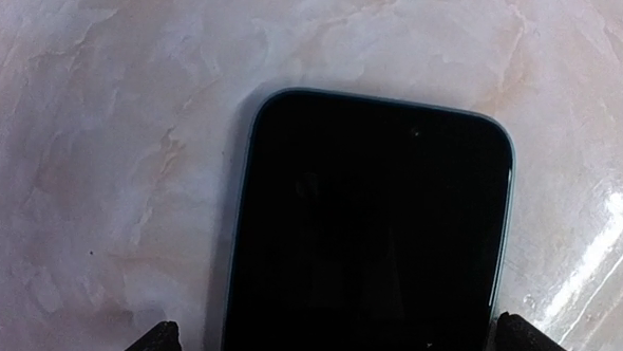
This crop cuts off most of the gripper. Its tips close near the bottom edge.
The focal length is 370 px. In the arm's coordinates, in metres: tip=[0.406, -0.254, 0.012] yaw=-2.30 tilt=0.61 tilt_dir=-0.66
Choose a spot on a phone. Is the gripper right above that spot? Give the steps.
Phone: at (373, 210)
Where the gripper would land: (338, 344)
Gap right in the image ≈ 0.009 m
Gap up in the image ≈ 0.038 m
Image right, in the arm's axes = (cos(yaw), sin(yaw)) = (cos(-2.30), sin(-2.30)) = (-0.666, -0.746)
Image up, in the arm's axes = (-sin(yaw), cos(yaw)) = (0.746, -0.666)
Move = gap right · image right + gap up · image up = 0.009 · (-0.666, -0.746) + 0.038 · (0.746, -0.666) = (0.022, -0.032) m
Goal = tip + move = (0.406, -0.254) + (0.022, -0.032) = (0.428, -0.286) m
Length of the move = √(0.022² + (-0.032)²) = 0.039 m
Lined up (within 0.02 m)? 0.039 ≥ 0.02, so no
